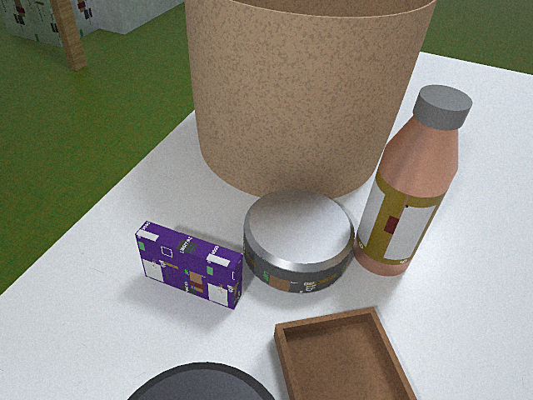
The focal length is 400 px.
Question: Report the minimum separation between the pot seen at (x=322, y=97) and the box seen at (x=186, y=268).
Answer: 0.10 metres.

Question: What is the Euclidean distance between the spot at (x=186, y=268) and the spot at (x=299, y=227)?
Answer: 0.09 metres.

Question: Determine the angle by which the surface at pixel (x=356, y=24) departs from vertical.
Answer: 0°.

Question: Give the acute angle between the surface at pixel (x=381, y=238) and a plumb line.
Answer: 0°.

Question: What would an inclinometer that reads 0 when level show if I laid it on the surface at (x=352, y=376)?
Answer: 0°.

